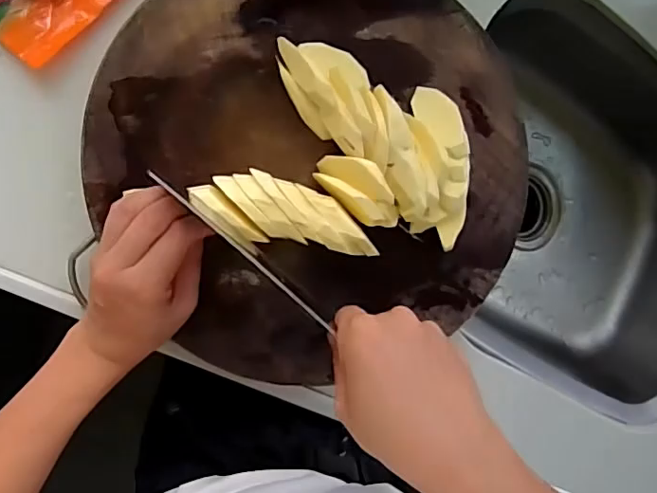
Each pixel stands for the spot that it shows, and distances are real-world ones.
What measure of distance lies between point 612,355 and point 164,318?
25.54 inches

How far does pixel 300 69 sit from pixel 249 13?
0.184ft

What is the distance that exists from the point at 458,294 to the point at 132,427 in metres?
0.381

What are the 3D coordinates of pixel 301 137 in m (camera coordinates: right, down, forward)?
(-0.017, -0.077, 0.411)

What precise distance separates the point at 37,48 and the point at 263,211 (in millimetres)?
212

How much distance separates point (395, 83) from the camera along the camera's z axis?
16.57 inches

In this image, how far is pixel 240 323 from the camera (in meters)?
0.418

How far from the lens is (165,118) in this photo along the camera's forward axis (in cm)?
38.9

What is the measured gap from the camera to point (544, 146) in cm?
74.1

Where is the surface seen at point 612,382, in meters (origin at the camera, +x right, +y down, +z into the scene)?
(0.414, 0.167, 0.742)

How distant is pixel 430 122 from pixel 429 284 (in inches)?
4.77

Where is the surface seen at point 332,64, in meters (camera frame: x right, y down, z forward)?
(0.008, -0.127, 0.398)

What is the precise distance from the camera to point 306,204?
0.386 m

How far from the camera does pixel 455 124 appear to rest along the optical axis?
16.56 inches

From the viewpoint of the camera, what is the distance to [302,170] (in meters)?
0.411

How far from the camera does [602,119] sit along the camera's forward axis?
753mm

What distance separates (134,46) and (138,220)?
0.134m

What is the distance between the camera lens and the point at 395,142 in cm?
39.6
